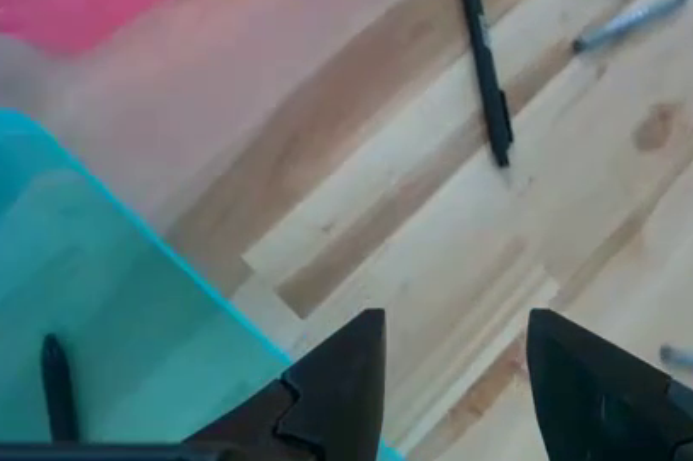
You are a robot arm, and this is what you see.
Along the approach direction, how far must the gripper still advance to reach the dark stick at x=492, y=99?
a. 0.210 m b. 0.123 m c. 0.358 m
a

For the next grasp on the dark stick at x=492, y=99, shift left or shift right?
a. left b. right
b

